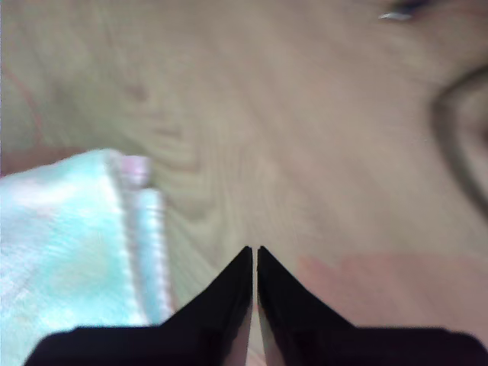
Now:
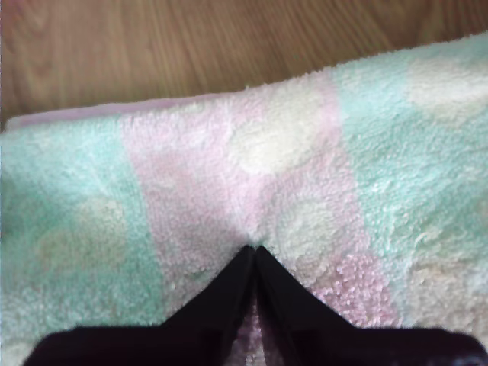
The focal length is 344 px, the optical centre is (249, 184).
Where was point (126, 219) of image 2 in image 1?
out of view
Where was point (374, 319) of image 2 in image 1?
out of view
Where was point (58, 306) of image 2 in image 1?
out of view
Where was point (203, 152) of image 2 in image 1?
out of view
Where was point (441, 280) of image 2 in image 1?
out of view
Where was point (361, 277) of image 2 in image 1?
out of view
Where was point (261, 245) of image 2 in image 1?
moved
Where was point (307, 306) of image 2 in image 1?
on the gripper
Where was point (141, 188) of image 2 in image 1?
out of view
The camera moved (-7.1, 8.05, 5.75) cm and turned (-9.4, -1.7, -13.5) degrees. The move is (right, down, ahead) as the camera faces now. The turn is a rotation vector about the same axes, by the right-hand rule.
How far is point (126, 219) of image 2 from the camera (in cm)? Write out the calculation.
Match in image 1: out of view, so can't triangulate
Depth ~ 13.2 cm
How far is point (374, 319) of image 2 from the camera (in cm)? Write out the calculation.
Match in image 1: out of view, so can't triangulate
Depth ~ 12.0 cm
